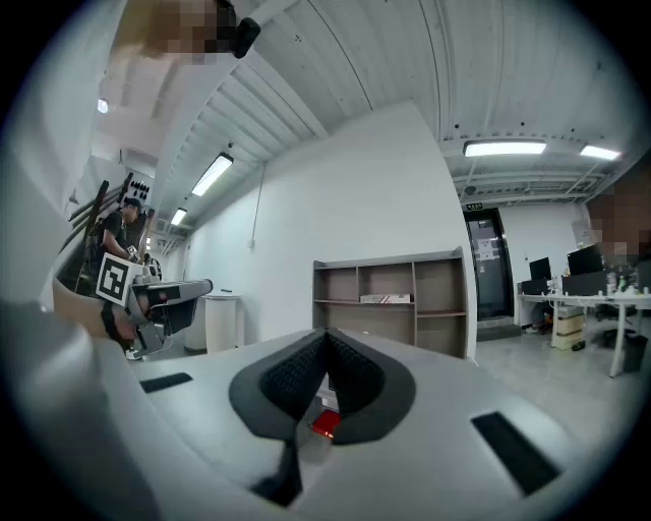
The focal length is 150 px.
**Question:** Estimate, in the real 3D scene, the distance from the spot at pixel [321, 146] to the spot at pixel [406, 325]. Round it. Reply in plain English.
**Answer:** The spot at pixel [321, 146] and the spot at pixel [406, 325] are 72 inches apart.

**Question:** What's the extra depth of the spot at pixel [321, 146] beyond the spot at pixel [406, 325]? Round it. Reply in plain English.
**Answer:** Taking the spot at pixel [406, 325] as the reference, the spot at pixel [321, 146] is farther away by 27 inches.

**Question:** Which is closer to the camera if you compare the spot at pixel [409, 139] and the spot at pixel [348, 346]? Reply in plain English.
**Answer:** Of the two, the spot at pixel [409, 139] and the spot at pixel [348, 346], the one nearest the camera is the spot at pixel [348, 346].

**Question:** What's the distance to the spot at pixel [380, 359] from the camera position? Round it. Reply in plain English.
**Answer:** The spot at pixel [380, 359] lies at roughly 3 inches from the camera.

